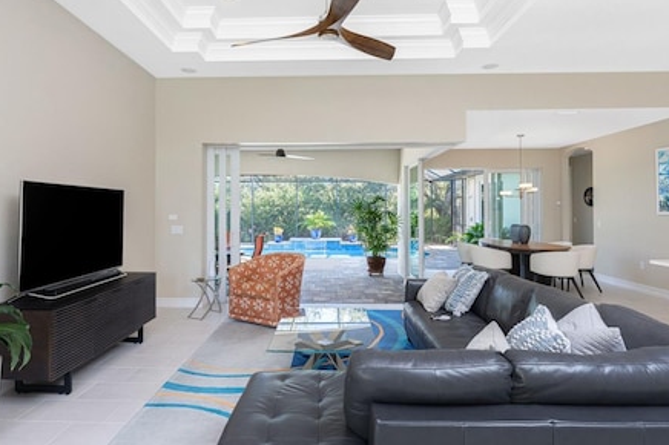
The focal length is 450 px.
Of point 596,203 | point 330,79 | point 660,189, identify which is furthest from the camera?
point 596,203

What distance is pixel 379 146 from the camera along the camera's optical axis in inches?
236

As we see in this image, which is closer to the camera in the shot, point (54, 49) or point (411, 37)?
point (54, 49)

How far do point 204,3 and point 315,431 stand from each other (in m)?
4.00

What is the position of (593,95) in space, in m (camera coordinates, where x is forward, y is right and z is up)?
(5.78, 3.23, 1.61)

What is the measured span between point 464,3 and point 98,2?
336 centimetres

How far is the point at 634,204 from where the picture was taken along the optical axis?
7.39 meters

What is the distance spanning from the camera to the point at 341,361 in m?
3.37

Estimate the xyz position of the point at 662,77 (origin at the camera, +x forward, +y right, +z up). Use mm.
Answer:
(5826, 4098, 1845)

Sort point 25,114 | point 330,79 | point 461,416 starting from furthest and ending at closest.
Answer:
point 330,79 → point 25,114 → point 461,416

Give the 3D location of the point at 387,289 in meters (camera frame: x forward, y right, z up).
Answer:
(7.30, 0.82, -1.05)

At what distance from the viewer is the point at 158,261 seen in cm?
577

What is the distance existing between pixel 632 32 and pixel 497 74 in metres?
1.48

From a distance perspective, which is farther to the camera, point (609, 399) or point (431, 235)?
point (431, 235)

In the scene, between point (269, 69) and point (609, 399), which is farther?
point (269, 69)

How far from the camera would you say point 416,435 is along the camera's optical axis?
1588 millimetres

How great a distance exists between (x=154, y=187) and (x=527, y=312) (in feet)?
15.0

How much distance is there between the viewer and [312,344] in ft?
10.8

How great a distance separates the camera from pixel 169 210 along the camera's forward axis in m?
5.74

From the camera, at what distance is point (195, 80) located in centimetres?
562

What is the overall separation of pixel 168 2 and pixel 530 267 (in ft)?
19.5

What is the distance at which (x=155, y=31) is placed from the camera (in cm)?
413

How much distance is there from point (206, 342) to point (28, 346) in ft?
7.02
